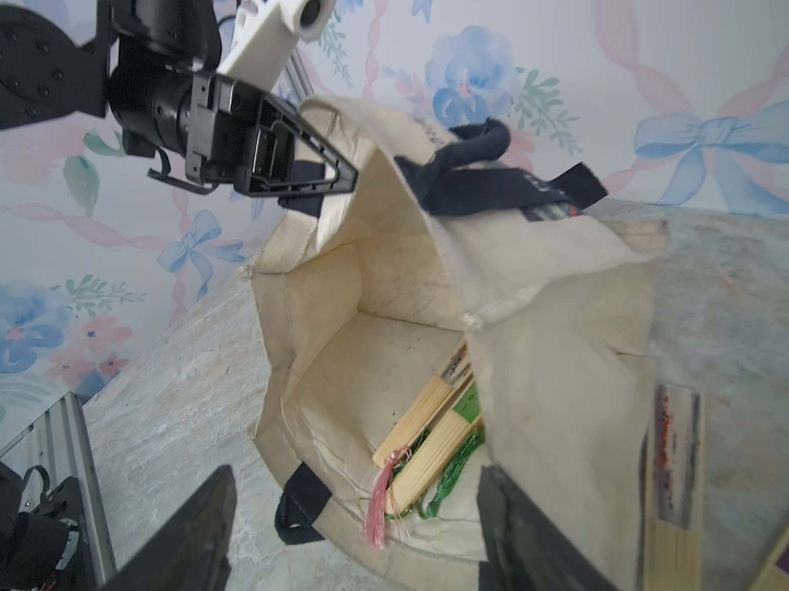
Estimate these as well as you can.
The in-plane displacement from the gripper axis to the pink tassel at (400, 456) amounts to 2.9 cm right and 18.8 cm down.
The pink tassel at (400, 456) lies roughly 25.0 cm from the fingertips.
